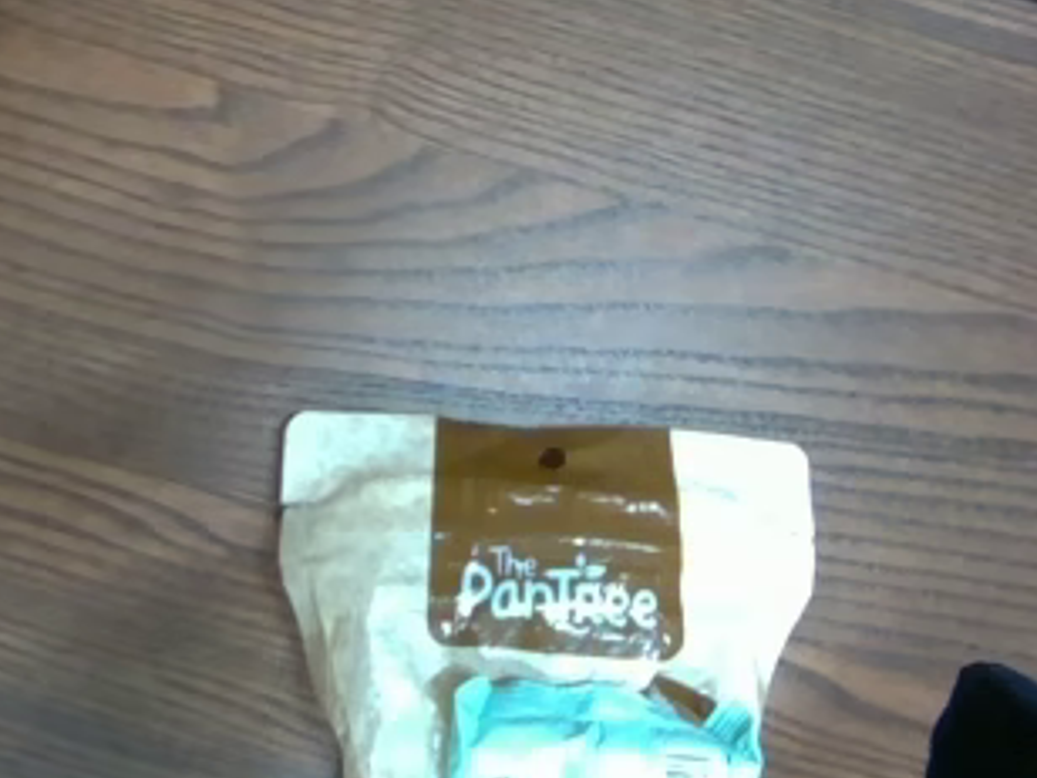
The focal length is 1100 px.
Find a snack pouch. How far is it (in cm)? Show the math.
Location: (547, 580)
Edge pixels: (310, 672), (764, 689)
Size in pixels = √((764 - 310)² + (689 - 672)²) = 454 px
Physical size ≈ 12.6 cm
Depth = focal length × physical size / size in pixels = 1100 × 12.6 / 454 = 30.5 cm
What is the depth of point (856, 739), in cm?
33.3
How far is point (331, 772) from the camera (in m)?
0.32
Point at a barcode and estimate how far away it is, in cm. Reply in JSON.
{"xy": [688, 766], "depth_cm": 27.2}
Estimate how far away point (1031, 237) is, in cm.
35.2
